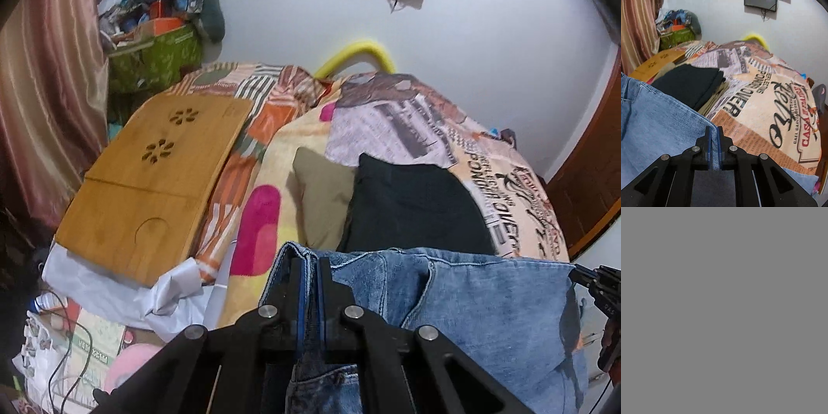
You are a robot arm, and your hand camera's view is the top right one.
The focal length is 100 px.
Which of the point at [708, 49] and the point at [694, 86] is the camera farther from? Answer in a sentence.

The point at [708, 49] is further.

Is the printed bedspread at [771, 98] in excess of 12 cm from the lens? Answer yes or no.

Yes

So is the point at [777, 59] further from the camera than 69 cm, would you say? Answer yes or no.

No

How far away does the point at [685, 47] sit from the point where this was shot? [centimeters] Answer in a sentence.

That's 79.5 cm.

